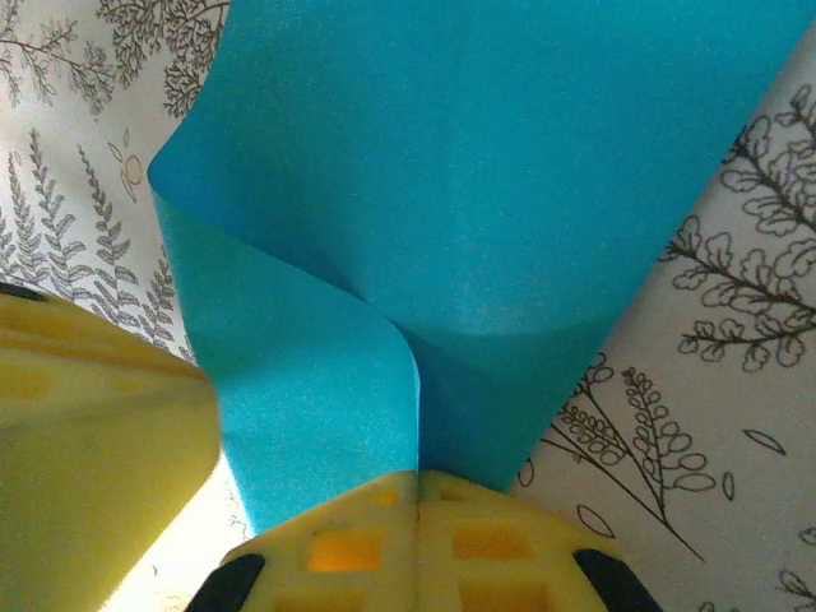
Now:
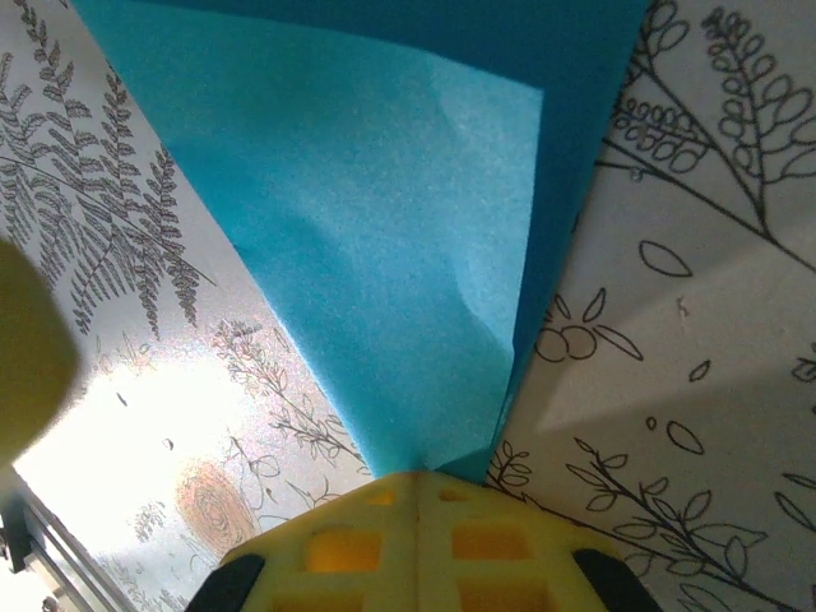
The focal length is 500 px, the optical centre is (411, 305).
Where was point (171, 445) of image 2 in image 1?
[155, 571]
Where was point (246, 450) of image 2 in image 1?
hidden
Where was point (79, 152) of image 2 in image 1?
[119, 306]
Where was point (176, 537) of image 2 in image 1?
out of view
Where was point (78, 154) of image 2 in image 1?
[118, 308]
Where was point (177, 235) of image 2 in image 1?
hidden
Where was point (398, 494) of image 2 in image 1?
on the gripper
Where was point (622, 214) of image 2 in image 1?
[566, 482]
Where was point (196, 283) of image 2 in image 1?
hidden
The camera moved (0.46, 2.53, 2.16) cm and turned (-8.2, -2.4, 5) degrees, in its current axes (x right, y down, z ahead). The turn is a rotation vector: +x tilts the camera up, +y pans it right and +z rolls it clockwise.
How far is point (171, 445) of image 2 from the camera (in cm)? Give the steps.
In image 1: (155, 571)
Lens distortion: small
With the camera's turn undone = (155, 571) rotated by (8.2, 2.4, -5) degrees = (215, 499)
Shift in y = 499 - 445 = 54 px
Pixels from centre = 499 - 305 = 194 px
Depth = (focal length × move down - pixels from centre × move ahead) / shift = (500 × 2.53 - 194 × 2.16) / 54 = (1265 - 419.04) / 54 = 845.96 / 54 = 15.7 cm
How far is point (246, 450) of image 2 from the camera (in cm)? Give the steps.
In image 1: hidden, so can't triangulate
Estimated depth ≈ 12.4 cm
